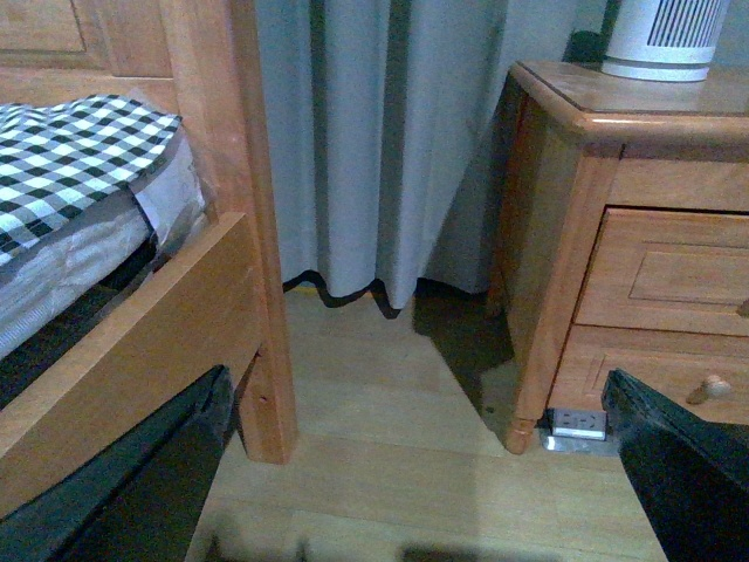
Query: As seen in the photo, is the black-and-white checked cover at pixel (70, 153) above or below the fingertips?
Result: In the photo, the black-and-white checked cover at pixel (70, 153) is above the fingertips.
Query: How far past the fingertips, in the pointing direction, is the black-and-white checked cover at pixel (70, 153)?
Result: 244 mm from the fingertips.
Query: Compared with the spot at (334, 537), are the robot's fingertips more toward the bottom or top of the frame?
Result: The robot's fingertips are closer to the top edge than the spot at (334, 537).
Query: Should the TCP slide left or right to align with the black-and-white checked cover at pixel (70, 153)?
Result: From what I can see, left.
